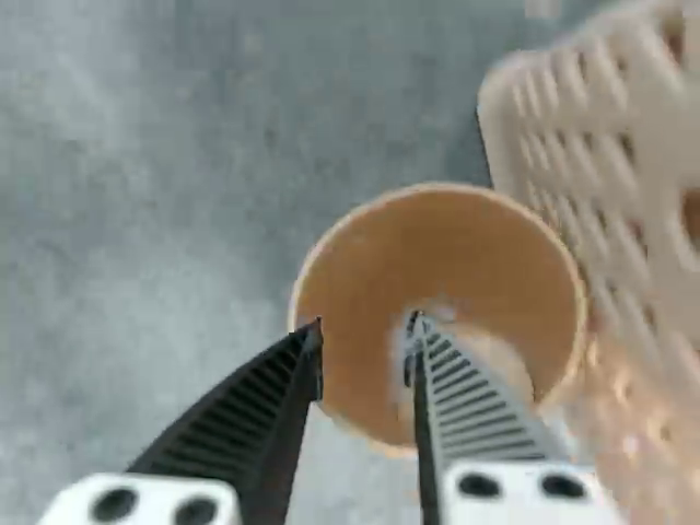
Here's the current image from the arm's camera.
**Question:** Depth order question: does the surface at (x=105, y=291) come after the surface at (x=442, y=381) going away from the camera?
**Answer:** yep

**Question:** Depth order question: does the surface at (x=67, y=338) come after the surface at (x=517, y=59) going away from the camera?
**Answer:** yep

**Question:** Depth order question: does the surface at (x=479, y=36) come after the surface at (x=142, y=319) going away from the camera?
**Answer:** nope

